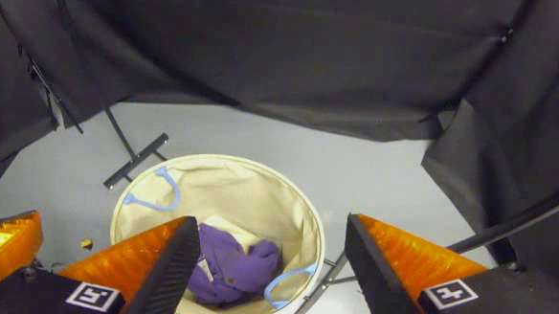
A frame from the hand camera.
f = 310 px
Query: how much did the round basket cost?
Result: can't tell from the photo
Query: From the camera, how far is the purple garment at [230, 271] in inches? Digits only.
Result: 26.8
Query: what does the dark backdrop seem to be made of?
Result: some kind of black fabric
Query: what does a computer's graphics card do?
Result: it handles the work of drawing images and video for the screen.
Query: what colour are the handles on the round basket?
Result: the handles are light blue.
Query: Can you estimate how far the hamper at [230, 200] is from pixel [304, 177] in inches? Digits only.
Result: 16.0
